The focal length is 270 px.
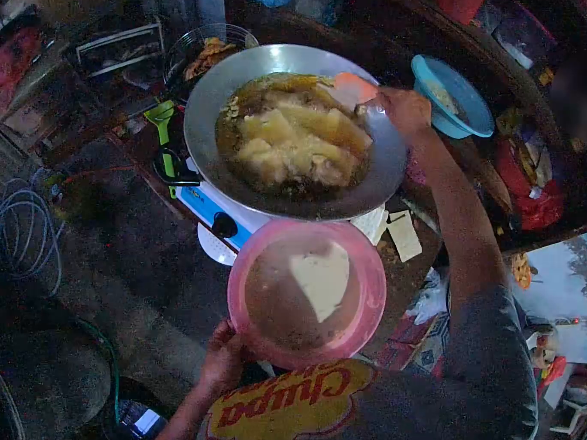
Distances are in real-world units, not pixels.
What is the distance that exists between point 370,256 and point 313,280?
104 millimetres

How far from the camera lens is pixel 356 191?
17.89 inches

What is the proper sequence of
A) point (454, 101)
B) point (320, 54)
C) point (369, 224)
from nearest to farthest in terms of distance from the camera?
point (320, 54)
point (369, 224)
point (454, 101)

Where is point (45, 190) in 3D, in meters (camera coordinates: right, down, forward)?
(-1.448, -0.204, 1.041)

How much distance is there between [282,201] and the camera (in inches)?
16.99

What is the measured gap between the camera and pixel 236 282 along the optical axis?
374 millimetres

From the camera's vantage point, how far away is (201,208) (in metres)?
0.515

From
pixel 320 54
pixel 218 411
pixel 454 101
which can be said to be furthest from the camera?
pixel 454 101

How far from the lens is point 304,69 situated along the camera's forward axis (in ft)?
1.654

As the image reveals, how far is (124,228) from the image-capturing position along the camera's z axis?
1087mm

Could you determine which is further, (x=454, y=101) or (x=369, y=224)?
(x=454, y=101)

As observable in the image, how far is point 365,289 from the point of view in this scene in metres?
0.430

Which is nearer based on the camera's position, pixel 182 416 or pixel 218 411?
pixel 218 411

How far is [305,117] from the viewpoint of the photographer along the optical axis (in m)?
0.470

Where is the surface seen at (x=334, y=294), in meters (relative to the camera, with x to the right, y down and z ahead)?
(0.073, 0.126, 0.438)

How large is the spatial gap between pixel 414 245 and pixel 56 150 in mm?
1853

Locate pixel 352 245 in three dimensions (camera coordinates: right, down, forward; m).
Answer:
(0.104, 0.043, 0.457)

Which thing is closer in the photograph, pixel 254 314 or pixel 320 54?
pixel 254 314

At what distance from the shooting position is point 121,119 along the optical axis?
1.173 meters

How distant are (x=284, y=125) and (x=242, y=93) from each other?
0.115 meters

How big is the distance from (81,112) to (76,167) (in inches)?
14.08

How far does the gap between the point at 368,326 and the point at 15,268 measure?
1.963 m

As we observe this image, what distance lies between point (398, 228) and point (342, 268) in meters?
0.250
